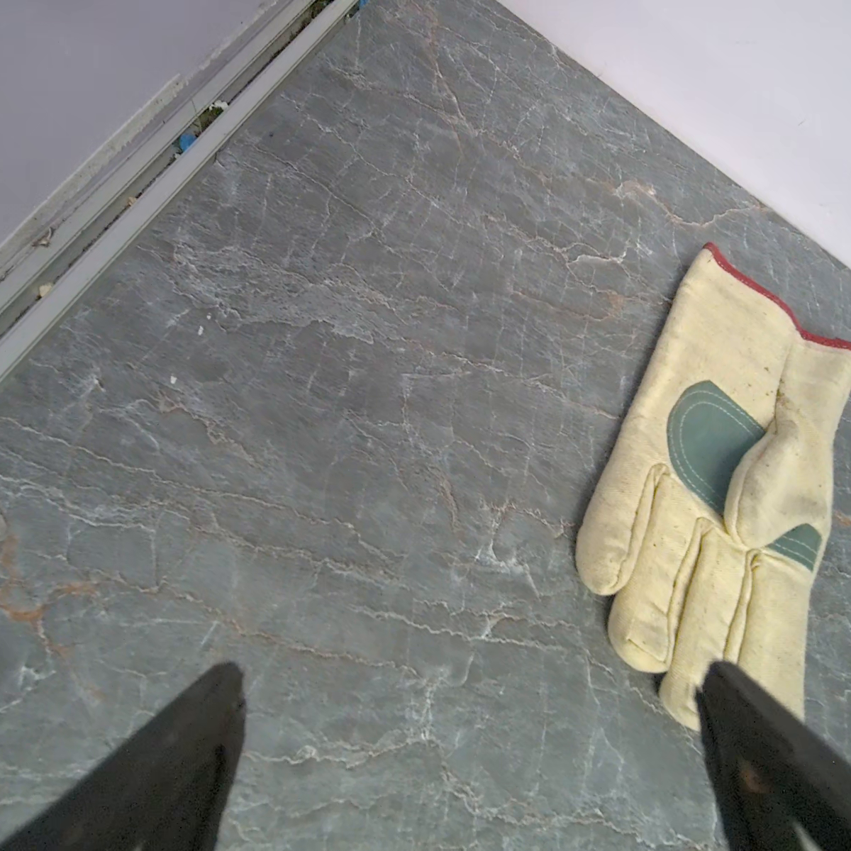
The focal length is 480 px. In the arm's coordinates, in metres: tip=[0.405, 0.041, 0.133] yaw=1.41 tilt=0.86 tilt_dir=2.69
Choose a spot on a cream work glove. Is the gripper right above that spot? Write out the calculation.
Cream work glove: pixel (726, 477)
Where the gripper would land: (374, 642)
Error right in the image ≈ 0.188 m
Error up in the image ≈ 0.076 m
Image right, in the arm's axes = (cos(yaw), sin(yaw)) = (cos(1.41), sin(1.41)) = (0.160, 0.987)
Image up, in the arm's axes = (-sin(yaw), cos(yaw)) = (-0.987, 0.160)
Move = error right × image right + error up × image up = 0.188 × (0.160, 0.987) + 0.076 × (-0.987, 0.160) = (-0.045, 0.198) m
Target = tip + move = (0.405, 0.041) + (-0.045, 0.198) = (0.360, 0.239) m
Length of the move = √((-0.045)² + 0.198²) = 0.203 m
Lined up (within 0.02 m)? 0.203 ≥ 0.02, so no
